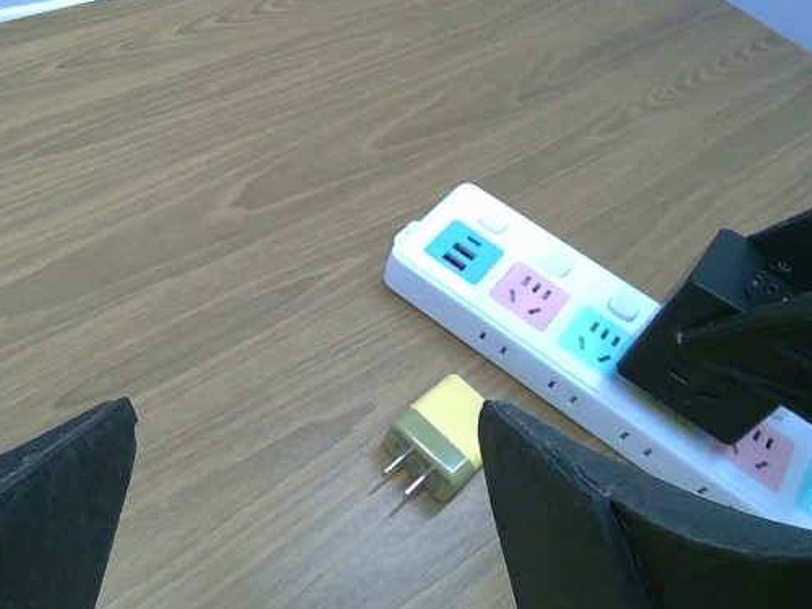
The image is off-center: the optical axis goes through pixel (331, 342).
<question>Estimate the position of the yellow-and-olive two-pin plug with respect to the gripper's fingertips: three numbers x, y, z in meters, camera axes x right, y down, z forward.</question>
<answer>[0.051, 0.027, 0.132]</answer>
